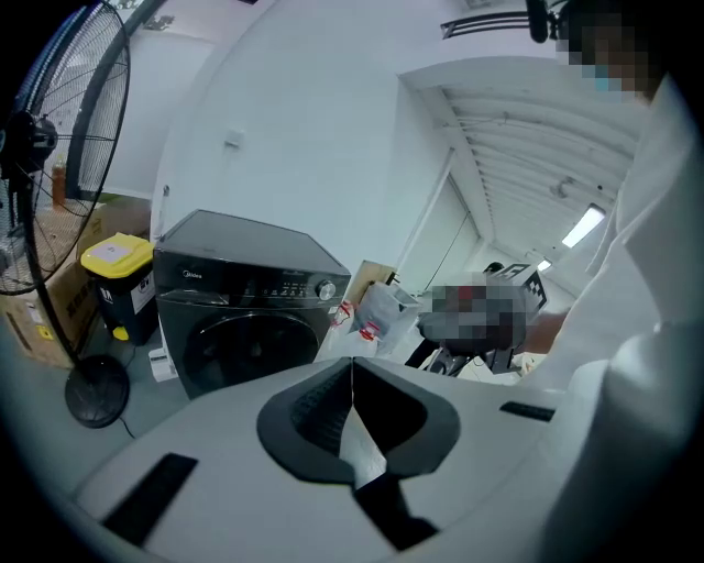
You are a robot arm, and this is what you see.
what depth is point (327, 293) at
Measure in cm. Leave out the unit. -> 53.9
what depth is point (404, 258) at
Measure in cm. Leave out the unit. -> 203.9
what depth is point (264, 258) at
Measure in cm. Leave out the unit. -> 42.2
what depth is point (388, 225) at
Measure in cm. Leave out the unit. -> 164.4
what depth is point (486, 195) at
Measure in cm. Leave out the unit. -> 233.8
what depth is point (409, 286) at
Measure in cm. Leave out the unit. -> 282.1
